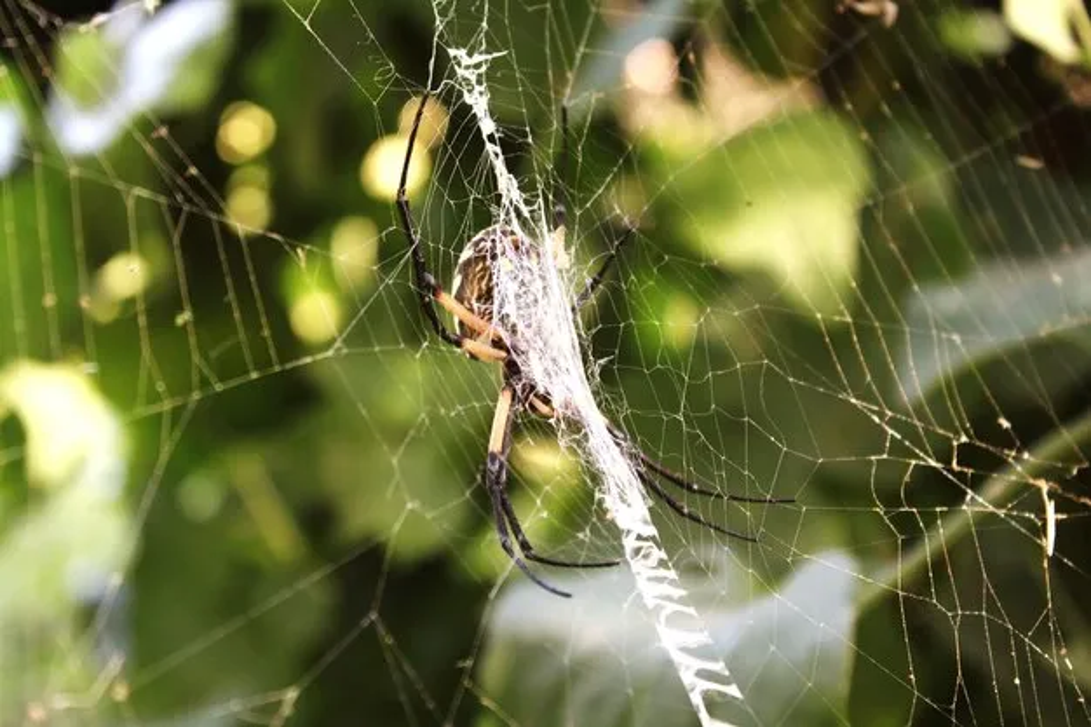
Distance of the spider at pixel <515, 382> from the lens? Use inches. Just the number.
8.1
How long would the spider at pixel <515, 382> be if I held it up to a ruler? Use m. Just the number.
0.063
